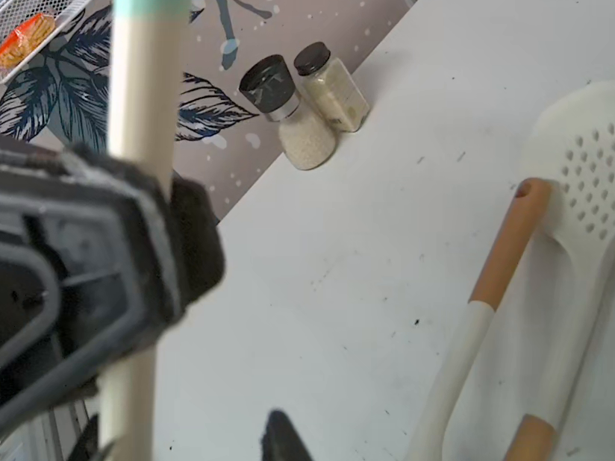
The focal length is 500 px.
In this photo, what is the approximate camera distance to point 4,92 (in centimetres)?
51.7

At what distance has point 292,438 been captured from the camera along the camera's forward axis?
9.5cm

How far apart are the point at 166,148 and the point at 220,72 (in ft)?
2.129

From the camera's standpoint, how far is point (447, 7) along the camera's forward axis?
70.7 centimetres

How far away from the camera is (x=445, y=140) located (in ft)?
1.833

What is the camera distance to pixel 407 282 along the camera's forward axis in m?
0.478

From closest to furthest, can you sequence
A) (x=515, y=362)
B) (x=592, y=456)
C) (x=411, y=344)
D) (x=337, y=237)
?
1. (x=592, y=456)
2. (x=515, y=362)
3. (x=411, y=344)
4. (x=337, y=237)

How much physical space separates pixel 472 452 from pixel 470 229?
0.170 m

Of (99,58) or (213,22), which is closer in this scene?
(99,58)

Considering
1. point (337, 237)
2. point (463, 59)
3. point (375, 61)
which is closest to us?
point (337, 237)

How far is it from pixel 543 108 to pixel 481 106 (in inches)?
2.30

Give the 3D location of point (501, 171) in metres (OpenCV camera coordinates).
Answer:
(0.163, -0.054, 0.502)

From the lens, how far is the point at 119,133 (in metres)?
0.061

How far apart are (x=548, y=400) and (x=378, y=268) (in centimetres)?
16.7

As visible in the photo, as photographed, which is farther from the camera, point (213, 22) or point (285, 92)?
point (213, 22)

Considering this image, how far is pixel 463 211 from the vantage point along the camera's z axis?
0.493 meters

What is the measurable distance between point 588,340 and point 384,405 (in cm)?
13.7

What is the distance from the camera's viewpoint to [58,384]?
0.066 metres

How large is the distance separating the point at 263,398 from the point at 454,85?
37.7 cm

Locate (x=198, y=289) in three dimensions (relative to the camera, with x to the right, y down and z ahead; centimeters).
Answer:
(-1.5, 0.7, 6.9)

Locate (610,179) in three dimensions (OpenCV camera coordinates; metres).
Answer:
(0.192, -0.037, 0.393)

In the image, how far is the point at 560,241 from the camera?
1.394 feet

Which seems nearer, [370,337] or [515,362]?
[515,362]
